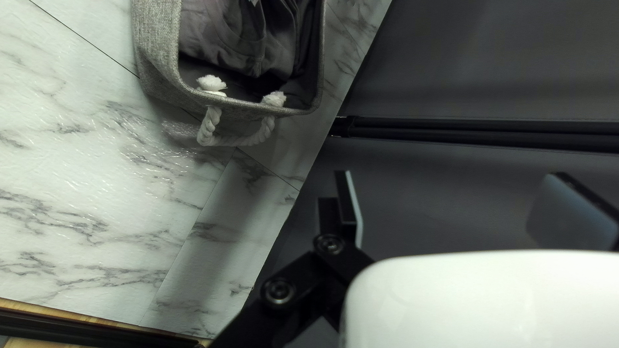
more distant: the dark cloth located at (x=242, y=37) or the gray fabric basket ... The dark cloth.
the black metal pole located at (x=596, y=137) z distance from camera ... 38.8 cm.
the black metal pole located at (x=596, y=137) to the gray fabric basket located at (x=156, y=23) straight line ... 49.4 cm.
